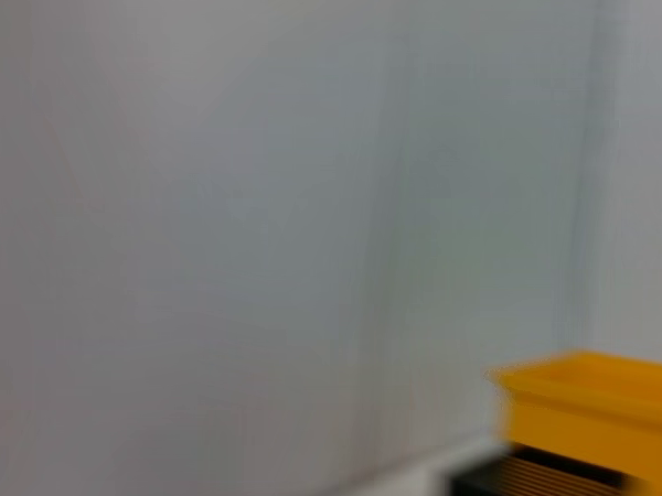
What is the distance between the camera and the yellow bin at column 598, row 410? [centimetres]
Answer: approximately 46.7 centimetres
Find the distance between the spot at pixel column 364, row 273 and the camera. [centimetres]
Answer: approximately 57.7 centimetres
If I'm looking through this camera, how far away is the spot at pixel column 559, row 57? [centimetres]
Answer: approximately 79.0 centimetres
Checking: how far is the spot at pixel column 105, row 317 from my camera right now? [centimetres]
Answer: approximately 40.5 centimetres
What distance separates the spot at pixel column 599, row 495 from the camera? [centimetres]
Answer: approximately 32.6 centimetres
How far is the yellow bin at column 598, row 410 located from the spot at pixel column 105, row 317? [centimetres]
Answer: approximately 33.3 centimetres
